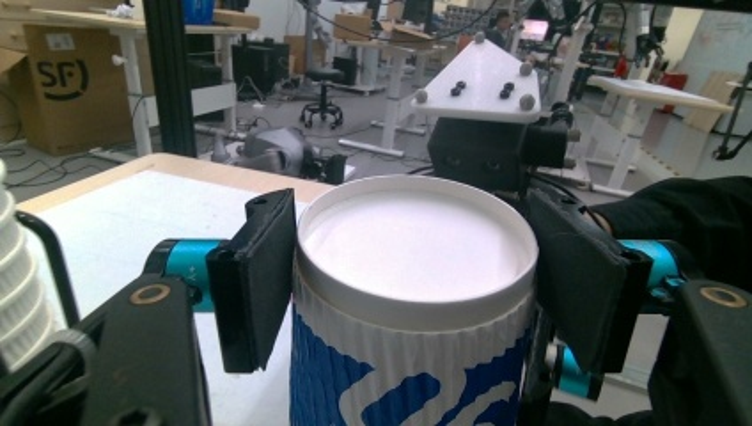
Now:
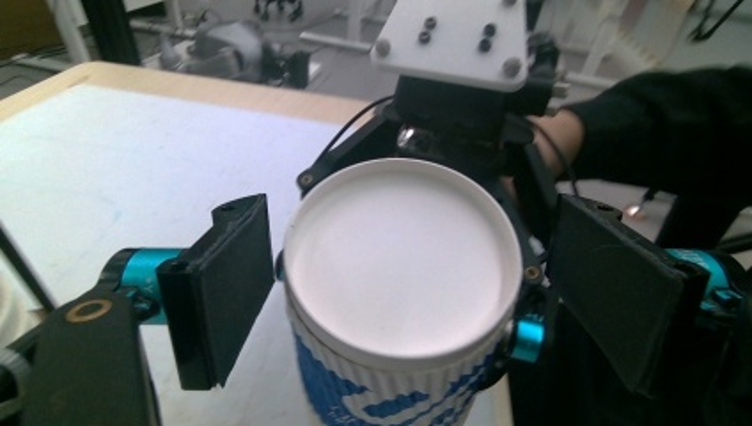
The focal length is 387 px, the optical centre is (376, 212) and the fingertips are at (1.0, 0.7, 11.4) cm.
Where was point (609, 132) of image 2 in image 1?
[638, 230]
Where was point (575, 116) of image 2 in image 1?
[602, 218]
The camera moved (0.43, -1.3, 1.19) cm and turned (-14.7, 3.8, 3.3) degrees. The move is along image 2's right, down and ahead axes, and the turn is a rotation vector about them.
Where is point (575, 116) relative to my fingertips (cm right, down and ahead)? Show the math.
Same point in image 1: (602, 218)
Lens distortion: small, but the point shifts too little to triangulate reliably
Estimated depth ≈ 26.9 cm
Right of the camera ≈ 14.0 cm
Down from the camera ≈ -6.8 cm
From the fingertips = (right, down, depth) − fingertips = (14.0, -6.8, 26.9) − (1.0, 0.7, 11.4) = (13.0, -7.5, 15.5) cm
Is that point where the fingertips would close? no
